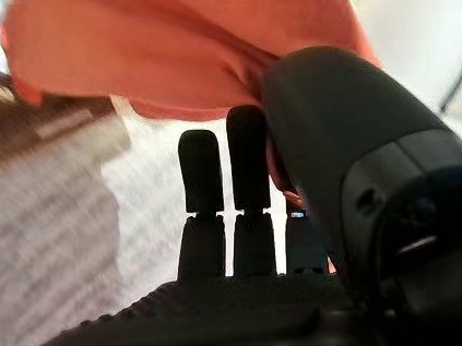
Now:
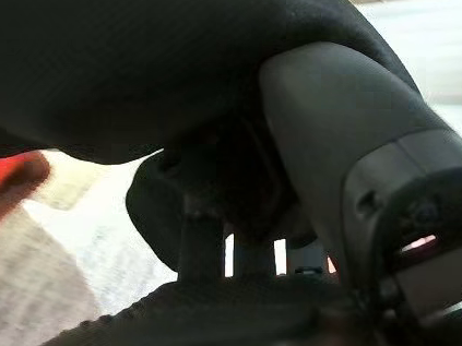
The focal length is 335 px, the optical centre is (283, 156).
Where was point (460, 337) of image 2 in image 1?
on the gripper
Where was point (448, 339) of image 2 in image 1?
on the gripper
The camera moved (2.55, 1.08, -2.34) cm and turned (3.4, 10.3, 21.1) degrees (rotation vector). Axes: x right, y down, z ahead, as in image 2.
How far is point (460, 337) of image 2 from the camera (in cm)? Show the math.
Match in image 1: it moves with the camera, so can't triangulate
Estimated depth ≈ 5.0 cm
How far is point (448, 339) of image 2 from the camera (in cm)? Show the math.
Match in image 1: it moves with the camera, so can't triangulate
Estimated depth ≈ 5.0 cm
